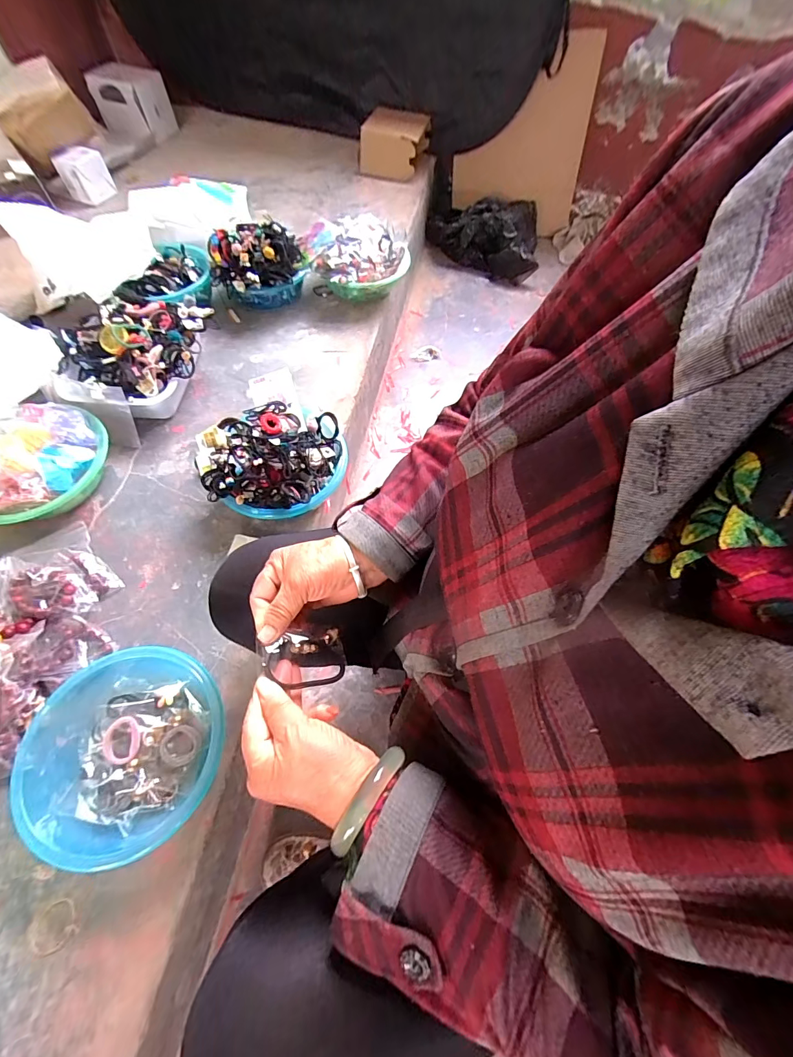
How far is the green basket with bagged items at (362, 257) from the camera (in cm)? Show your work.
Edge pixels: (300, 245), (408, 245)
Real size ≈ 26.7 cm
Size in the image = 408 − 300 = 108 px
Focal length ≈ 400 px
Distance from the camera = focal length × real size / size in the image = 400 × 26.7 / 108 = 98.9 cm
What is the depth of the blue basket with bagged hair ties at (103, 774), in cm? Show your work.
Edge pixels: (118, 650), (116, 869)
Real size ≈ 27.3 cm
Size in the image = √((118 − 116)² + (869 − 650)²) = 219 px
Distance from the camera = focal length × real size / size in the image = 400 × 27.3 / 219 = 49.9 cm
